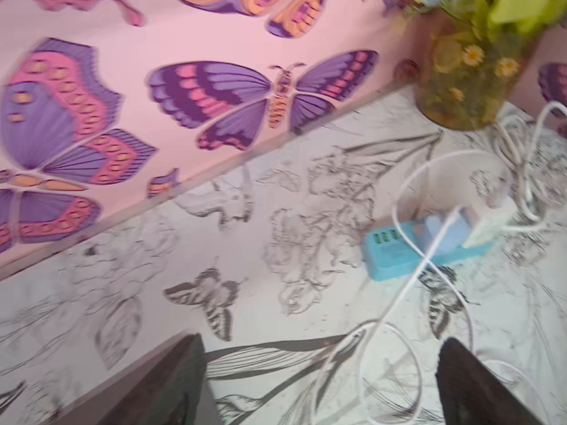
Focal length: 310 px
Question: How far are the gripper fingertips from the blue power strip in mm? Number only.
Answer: 271

